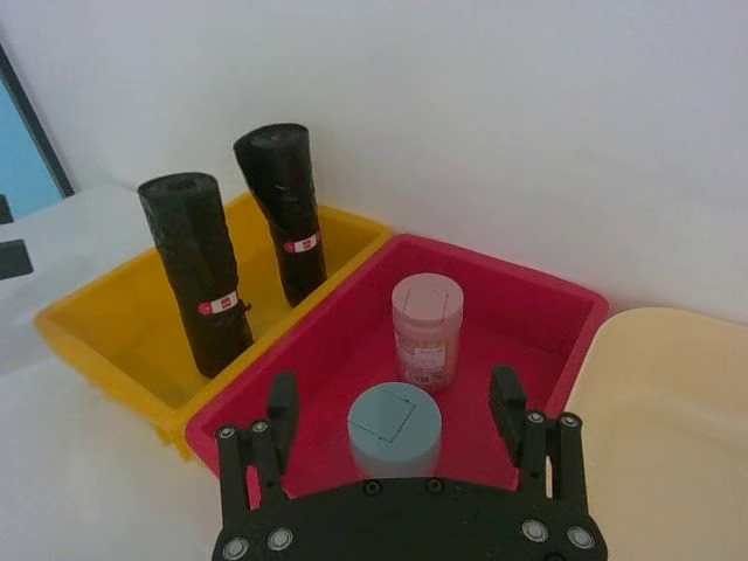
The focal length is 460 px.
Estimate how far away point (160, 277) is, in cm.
41.2
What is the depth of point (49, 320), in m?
0.34
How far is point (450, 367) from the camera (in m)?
0.34
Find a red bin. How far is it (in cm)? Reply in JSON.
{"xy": [549, 303], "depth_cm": 34.8}
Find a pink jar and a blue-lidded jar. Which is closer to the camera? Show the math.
Pink jar: at (427, 327), depth ≈ 30.5 cm
Blue-lidded jar: at (395, 428), depth ≈ 23.7 cm
Depths: 23.7 < 30.5
Closer to the camera: blue-lidded jar
